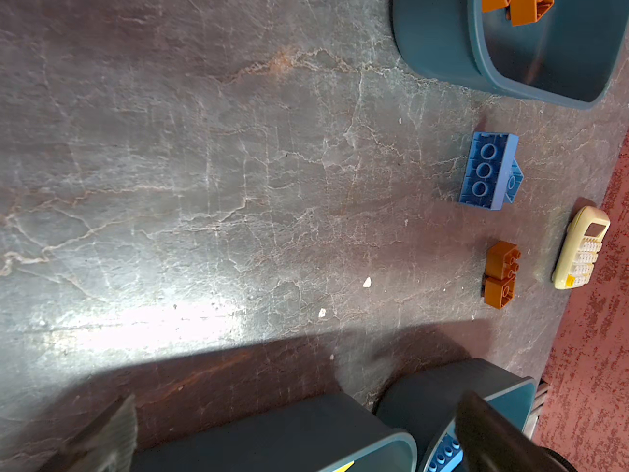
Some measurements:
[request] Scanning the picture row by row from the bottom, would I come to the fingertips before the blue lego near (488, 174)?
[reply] Yes.
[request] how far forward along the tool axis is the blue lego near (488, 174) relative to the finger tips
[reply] 22.3cm.
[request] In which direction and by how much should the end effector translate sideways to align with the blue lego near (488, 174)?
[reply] Right: 18.0cm.
